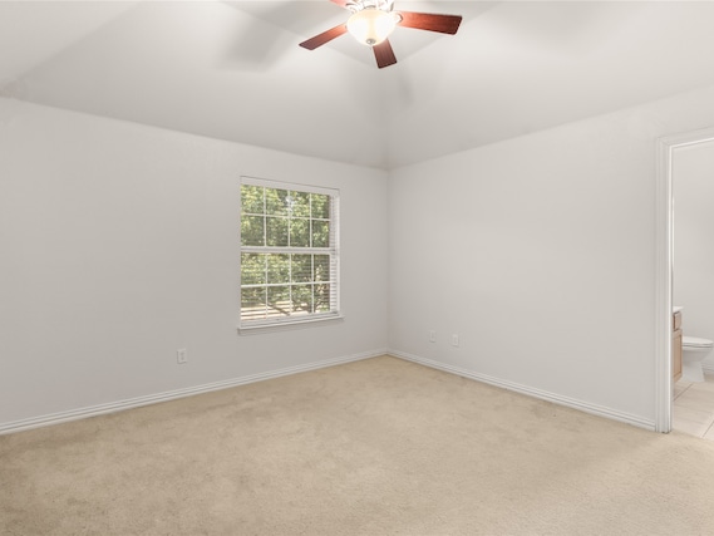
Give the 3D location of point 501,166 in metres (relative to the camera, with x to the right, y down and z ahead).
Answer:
(1.34, -0.94, 3.74)

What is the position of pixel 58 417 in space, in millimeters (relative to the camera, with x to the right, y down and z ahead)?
(-2182, 1091, 2954)

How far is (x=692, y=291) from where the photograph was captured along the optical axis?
4.36m

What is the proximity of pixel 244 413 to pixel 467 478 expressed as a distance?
1752 mm

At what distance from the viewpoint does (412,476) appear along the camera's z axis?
7.38 ft

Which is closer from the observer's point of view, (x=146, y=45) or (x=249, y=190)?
(x=146, y=45)

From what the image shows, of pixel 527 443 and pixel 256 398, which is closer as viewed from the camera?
pixel 527 443

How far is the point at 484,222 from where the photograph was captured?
3902mm

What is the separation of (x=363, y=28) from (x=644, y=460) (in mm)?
2897

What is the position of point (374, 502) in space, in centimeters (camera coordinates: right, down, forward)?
(9, 117, 201)

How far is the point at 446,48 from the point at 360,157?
1.67m

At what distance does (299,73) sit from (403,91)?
3.27ft

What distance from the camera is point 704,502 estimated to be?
6.58 ft

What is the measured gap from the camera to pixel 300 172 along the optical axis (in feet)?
13.9

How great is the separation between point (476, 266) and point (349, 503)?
261 cm

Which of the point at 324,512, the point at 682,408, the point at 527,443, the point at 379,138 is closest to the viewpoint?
the point at 324,512

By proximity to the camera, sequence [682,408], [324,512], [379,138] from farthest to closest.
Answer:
[379,138], [682,408], [324,512]

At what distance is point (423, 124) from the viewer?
13.2 feet

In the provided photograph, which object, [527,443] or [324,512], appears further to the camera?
[527,443]

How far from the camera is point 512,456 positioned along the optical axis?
246 centimetres

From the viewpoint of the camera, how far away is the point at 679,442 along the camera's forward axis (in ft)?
8.67

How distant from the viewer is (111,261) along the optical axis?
10.4 ft

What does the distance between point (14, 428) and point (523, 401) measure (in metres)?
3.82
